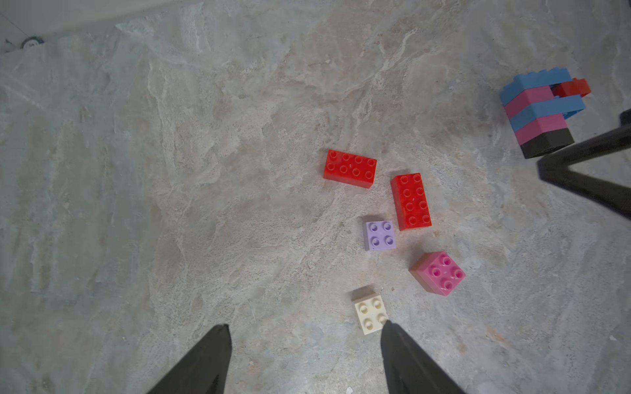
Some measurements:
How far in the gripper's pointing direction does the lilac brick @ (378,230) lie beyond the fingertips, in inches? That'd be 6.0 in.
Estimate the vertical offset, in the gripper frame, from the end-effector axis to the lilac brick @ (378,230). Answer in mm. It's 51 mm down.
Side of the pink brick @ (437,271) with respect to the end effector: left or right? Going by the photo, right.
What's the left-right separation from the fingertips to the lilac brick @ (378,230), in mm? About 83 mm right.
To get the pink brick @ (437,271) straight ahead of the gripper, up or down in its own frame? Move down.
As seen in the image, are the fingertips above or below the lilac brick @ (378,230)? The fingertips appear below the lilac brick @ (378,230) in the image.
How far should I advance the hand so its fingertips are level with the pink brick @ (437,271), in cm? About 11.6 cm along the axis.
